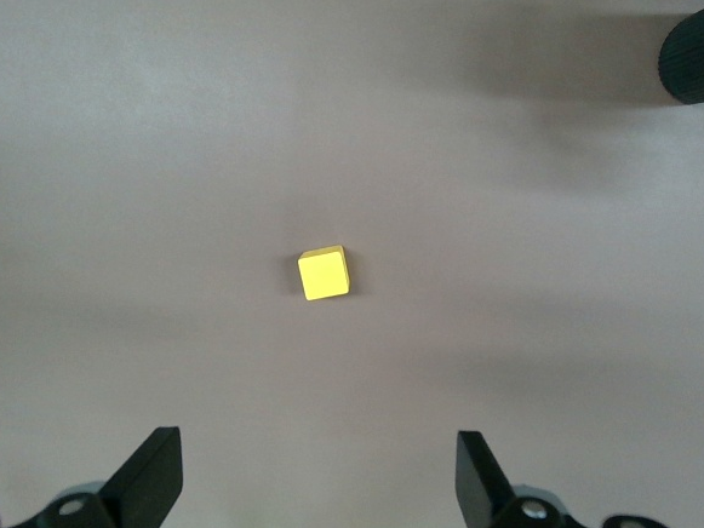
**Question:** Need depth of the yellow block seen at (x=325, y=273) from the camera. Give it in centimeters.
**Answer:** I'd say 52.6 cm.

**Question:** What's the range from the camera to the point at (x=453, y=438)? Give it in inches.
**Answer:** Somewhere near 24.5 in.

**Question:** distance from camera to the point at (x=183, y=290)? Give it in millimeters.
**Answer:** I'd estimate 588 mm.

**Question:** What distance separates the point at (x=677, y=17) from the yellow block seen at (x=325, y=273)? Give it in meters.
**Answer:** Somewhere around 0.478 m.

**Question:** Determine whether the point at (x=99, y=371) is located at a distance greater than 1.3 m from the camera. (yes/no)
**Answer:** no

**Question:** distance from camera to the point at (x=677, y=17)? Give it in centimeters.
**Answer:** 51.3 cm or so.

